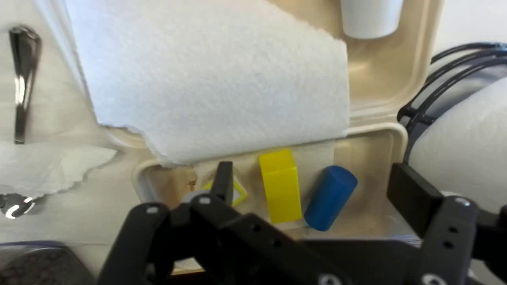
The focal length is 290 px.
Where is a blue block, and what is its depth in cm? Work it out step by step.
Position in the image: (330, 198)
Edge pixels: (309, 226), (345, 169)
Size in the image = sqrt((345 - 309)**2 + (226 - 169)**2) = 67 px
Actual size ~ 6.6 cm
Depth = focal length * actual size / size in the image = 290 * 6.6 / 67 = 28.6 cm
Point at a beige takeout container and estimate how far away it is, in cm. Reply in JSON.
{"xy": [390, 128], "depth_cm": 23.0}
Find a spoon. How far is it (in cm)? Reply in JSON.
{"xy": [24, 83], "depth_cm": 22.4}
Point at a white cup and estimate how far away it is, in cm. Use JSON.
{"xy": [370, 17], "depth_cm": 18.9}
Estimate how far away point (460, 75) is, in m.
0.23
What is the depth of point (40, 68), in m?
0.22
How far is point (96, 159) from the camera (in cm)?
25.7
